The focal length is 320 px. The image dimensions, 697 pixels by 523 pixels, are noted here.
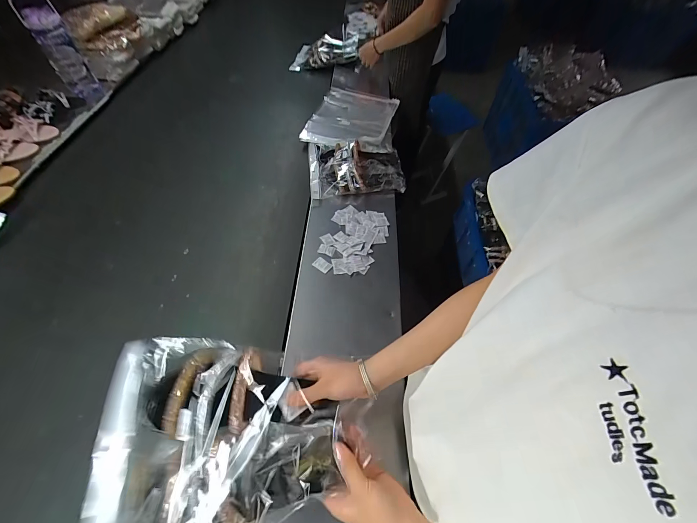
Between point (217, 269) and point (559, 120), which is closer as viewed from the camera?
point (217, 269)

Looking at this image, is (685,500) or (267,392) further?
(267,392)

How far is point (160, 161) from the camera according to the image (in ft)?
3.40

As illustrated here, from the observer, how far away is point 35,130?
100.4cm

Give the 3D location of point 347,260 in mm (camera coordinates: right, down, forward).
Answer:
(-2, -3, 762)

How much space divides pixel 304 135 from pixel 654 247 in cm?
103.3

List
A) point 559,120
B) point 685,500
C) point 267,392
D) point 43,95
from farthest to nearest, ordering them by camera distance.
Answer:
point 559,120 > point 43,95 > point 267,392 > point 685,500

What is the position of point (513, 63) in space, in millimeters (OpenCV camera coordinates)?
(987, -1186, 1893)

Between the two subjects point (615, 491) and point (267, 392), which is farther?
point (267, 392)

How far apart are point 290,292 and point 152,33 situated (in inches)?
56.02

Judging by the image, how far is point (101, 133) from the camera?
1.00 metres

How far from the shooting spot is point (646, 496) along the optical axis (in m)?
0.16

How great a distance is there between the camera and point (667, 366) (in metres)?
0.17

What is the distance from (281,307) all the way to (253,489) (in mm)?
464

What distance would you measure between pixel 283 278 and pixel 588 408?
27.30 inches

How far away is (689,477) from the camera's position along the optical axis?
0.495ft

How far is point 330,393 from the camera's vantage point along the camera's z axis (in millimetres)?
419

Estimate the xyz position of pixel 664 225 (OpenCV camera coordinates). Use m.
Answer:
(0.179, -0.020, 0.179)

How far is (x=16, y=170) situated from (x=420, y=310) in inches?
58.14

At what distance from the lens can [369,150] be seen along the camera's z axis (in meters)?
1.01

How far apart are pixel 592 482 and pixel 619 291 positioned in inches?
4.67

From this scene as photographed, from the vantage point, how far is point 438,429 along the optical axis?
0.34 meters

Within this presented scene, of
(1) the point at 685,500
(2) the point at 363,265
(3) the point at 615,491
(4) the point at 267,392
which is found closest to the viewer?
(1) the point at 685,500
